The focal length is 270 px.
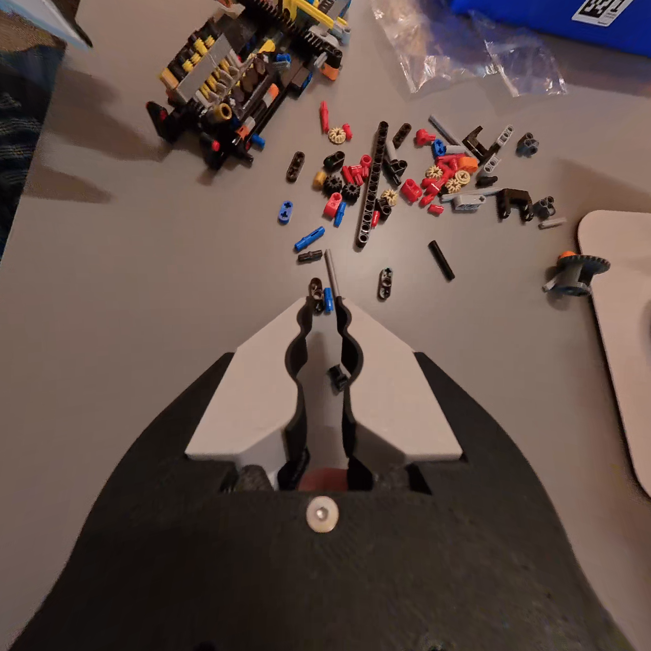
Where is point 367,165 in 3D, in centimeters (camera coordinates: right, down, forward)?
(3.1, -11.6, 19.8)

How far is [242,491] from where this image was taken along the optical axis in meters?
0.053

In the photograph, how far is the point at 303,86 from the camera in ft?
0.681

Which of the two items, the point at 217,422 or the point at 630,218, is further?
the point at 630,218

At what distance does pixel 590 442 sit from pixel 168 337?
288mm

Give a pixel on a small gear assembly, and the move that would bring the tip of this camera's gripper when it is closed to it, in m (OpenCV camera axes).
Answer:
(577, 273), offset (0.179, -0.022, 0.042)

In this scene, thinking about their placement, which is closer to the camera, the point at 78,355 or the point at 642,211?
the point at 78,355

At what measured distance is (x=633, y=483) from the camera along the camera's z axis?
0.189 metres

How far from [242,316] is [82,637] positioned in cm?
14.3

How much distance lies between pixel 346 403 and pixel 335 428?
0.323 ft

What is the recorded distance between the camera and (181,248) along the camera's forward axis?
0.173 meters

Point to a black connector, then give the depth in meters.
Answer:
(316,287), 0.180 meters

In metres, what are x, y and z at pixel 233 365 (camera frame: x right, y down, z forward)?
(-0.030, 0.013, 0.088)

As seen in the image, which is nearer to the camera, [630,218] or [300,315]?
[300,315]

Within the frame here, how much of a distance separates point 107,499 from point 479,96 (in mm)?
348

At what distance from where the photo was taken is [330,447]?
163 millimetres

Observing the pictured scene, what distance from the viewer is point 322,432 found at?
0.164m

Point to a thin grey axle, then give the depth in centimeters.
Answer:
[331, 269], 18.2 centimeters

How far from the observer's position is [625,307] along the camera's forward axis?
214 millimetres

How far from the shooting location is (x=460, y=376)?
18.5 cm
